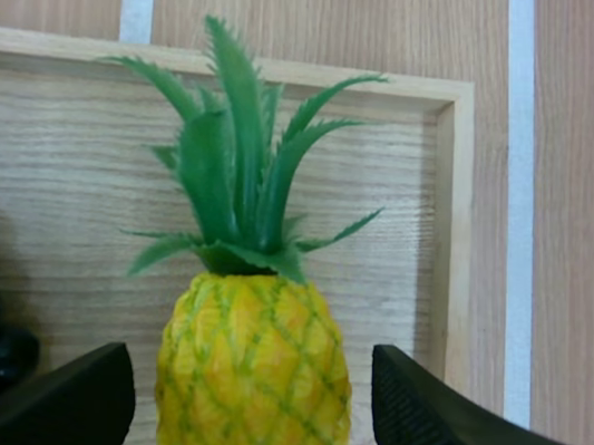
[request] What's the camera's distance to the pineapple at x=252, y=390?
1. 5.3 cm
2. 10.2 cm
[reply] 2. 10.2 cm
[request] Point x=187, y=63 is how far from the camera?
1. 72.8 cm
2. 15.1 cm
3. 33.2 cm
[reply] 2. 15.1 cm
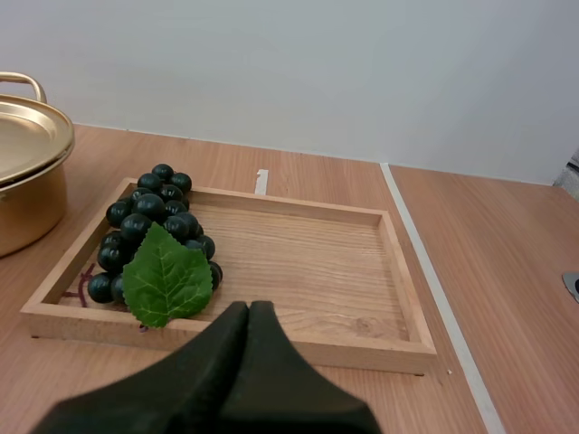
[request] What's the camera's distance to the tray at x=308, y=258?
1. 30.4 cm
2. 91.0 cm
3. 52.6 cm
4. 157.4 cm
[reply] 1. 30.4 cm
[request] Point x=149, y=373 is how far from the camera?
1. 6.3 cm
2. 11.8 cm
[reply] 1. 6.3 cm
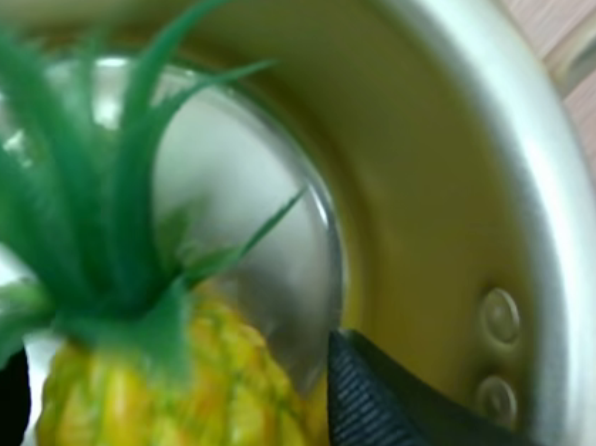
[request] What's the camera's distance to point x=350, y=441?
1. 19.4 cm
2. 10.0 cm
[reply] 2. 10.0 cm
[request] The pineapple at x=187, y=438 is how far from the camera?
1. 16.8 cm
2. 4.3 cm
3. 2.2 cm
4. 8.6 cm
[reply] 4. 8.6 cm
